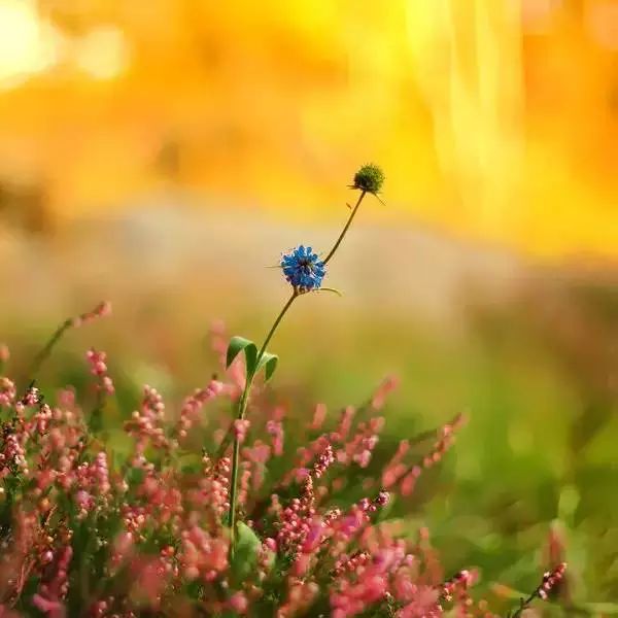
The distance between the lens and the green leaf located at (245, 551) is 79.7 cm.
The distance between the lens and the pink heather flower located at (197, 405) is 84.9 cm.
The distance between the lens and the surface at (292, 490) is 88.1 cm.
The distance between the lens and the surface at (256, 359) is 81.1 cm.
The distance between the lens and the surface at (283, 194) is 98.5 cm.
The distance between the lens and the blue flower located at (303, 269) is 81.3 cm.
